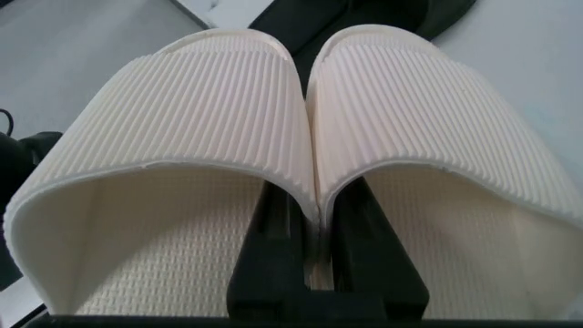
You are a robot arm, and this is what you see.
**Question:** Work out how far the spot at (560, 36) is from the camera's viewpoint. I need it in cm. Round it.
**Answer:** 30

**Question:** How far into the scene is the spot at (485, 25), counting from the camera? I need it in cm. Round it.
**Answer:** 31

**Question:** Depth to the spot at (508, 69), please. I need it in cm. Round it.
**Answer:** 29

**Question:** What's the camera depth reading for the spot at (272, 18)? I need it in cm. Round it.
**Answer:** 34

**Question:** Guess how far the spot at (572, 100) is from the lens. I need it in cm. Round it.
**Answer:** 27

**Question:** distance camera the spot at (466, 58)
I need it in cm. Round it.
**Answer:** 30

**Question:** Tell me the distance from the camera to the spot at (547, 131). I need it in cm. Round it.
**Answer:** 26

